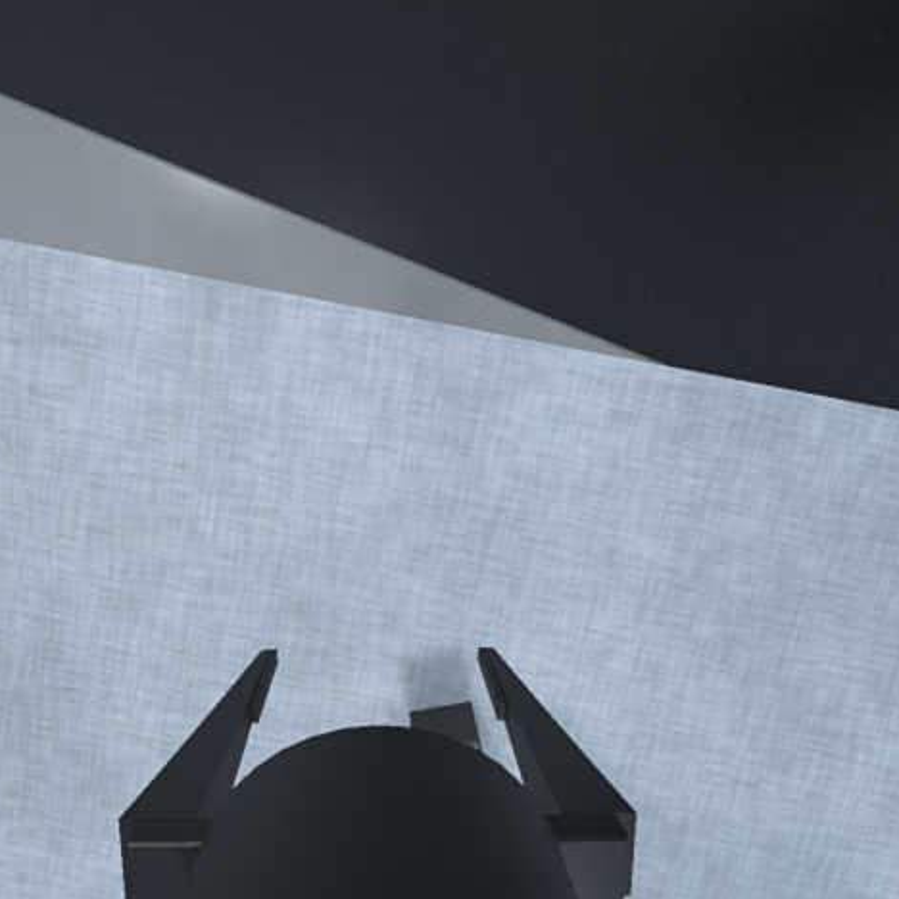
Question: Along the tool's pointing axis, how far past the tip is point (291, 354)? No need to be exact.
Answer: Moving straight along its axis, the tool tip reaches the level of point (291, 354) after 9 cm.

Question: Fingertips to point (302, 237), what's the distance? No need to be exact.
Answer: Distance from the claw tips to point (302, 237) is estimated at 18 cm.

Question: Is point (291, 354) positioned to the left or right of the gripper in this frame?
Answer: In the photo, point (291, 354) is found to the left of the gripper.

